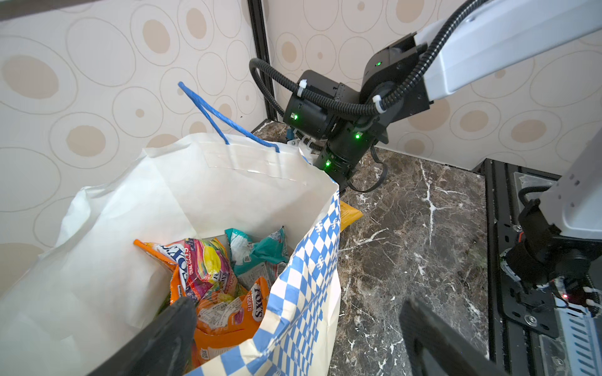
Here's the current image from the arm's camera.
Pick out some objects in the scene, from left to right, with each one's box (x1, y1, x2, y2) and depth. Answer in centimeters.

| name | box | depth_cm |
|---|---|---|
| blue checkered paper bag | [0, 133, 341, 376] | 23.6 |
| orange candy bag | [134, 238, 247, 304] | 32.4 |
| orange candy bag | [193, 277, 269, 367] | 24.8 |
| teal snack packet | [225, 227, 289, 276] | 36.4 |

